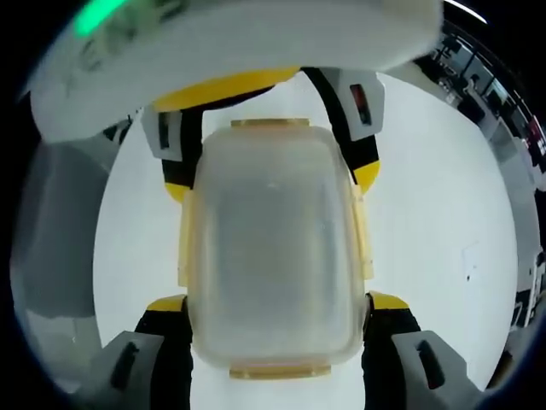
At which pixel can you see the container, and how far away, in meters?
(273,256), 0.089 meters

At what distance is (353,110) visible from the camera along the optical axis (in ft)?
0.231

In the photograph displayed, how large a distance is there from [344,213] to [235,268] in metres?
0.066

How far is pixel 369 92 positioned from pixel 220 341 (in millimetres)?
142

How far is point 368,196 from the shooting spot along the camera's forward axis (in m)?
0.189

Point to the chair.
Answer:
(51, 231)

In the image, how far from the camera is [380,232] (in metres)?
0.175

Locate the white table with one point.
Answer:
(444, 239)

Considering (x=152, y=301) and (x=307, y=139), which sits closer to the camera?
(x=307, y=139)

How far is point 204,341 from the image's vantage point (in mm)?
73

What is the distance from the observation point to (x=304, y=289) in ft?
0.275

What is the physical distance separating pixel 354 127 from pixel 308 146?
0.035 meters

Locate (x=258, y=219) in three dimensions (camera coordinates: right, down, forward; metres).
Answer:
(-0.009, 0.005, 0.095)

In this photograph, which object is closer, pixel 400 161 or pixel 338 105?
pixel 338 105

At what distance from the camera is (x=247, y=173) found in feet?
0.333

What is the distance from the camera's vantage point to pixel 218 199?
0.097 m

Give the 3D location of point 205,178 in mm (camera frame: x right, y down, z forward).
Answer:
(-41, -19, 100)

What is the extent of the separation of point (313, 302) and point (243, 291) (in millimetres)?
35

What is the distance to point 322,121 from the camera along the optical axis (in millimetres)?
224

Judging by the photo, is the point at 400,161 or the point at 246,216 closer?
the point at 246,216
